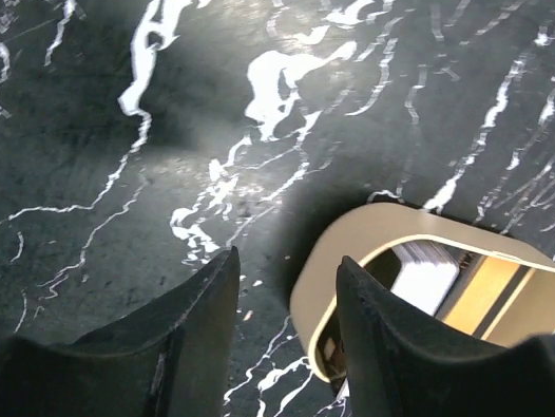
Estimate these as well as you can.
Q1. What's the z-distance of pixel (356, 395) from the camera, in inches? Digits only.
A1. 3.8

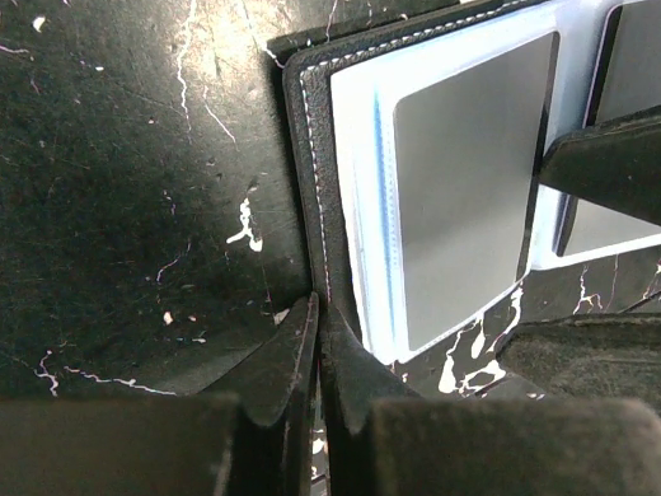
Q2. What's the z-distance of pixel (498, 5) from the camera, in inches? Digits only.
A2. 4.7

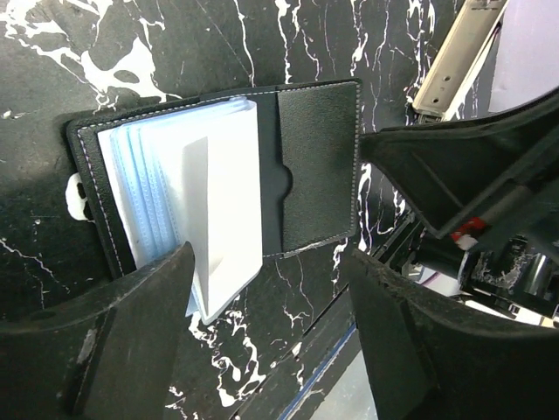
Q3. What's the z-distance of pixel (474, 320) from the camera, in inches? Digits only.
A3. 2.9

